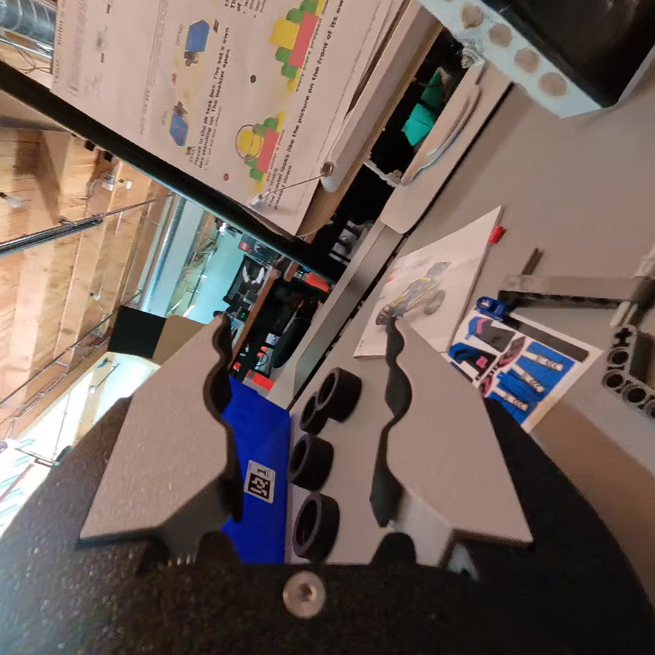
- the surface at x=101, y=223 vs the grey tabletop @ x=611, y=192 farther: surface at x=101, y=223
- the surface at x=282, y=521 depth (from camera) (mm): 293
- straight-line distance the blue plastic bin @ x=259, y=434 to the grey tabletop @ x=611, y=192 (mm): 335
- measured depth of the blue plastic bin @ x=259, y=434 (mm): 368
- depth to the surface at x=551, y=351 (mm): 148
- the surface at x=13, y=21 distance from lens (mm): 2055
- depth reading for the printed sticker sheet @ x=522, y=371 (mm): 156
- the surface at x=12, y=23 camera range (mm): 2062
